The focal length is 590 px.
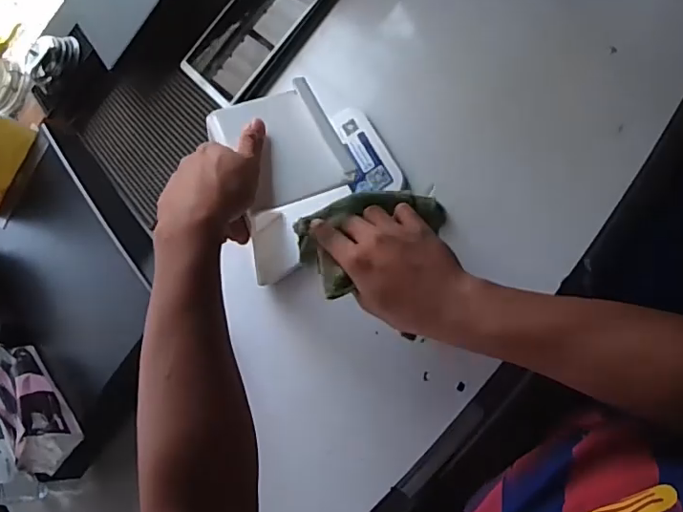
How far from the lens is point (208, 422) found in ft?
1.282

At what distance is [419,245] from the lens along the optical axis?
0.496 metres

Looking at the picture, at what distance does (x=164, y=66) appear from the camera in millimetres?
763

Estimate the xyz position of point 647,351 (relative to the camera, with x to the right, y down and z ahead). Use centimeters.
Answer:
(21.8, 7.8, 38.4)

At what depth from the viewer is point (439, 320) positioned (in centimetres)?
46.4

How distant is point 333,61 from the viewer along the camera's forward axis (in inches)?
26.38

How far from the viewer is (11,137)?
28.12 inches

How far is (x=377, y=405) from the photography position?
58.9 cm

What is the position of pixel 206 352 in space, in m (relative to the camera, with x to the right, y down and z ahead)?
(-0.097, 0.072, 0.416)

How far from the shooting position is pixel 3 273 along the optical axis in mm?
754

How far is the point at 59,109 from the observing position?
81.4cm

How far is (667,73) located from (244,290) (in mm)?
527

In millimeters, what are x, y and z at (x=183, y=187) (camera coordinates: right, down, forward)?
(-130, -53, 470)
